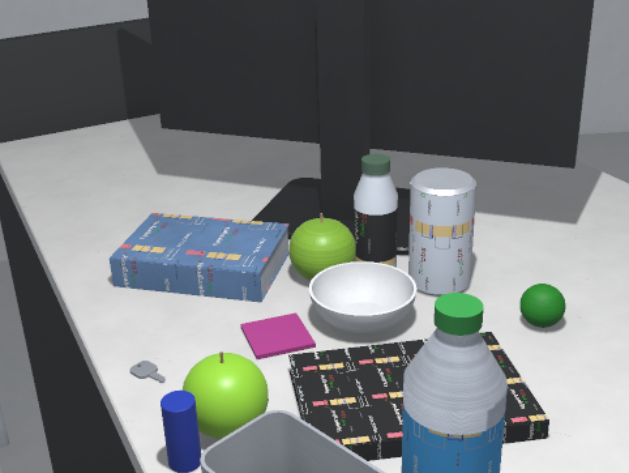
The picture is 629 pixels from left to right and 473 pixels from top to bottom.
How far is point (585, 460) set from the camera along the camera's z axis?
0.689 meters

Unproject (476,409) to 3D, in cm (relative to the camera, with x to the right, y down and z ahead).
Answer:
(10.1, 10.8, 54.2)

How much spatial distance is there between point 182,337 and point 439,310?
385mm

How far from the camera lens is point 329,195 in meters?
1.060

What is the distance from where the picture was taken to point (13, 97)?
1.368 metres

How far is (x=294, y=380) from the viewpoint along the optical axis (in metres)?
0.785

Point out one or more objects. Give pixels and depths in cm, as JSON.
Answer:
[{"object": "bottle", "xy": [452, 437], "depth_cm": 55.1}, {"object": "monitor", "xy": [375, 7], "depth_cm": 96.6}, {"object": "ball", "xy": [542, 305], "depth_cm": 83.5}]

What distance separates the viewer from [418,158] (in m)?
1.267

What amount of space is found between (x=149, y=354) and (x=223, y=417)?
176 millimetres

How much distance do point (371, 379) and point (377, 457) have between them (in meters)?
0.083

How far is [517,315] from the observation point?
2.889 feet

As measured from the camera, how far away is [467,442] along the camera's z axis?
1.813 ft

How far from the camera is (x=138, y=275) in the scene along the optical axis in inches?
36.92

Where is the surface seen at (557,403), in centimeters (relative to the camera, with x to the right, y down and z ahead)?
(20.9, 14.3, 75.4)
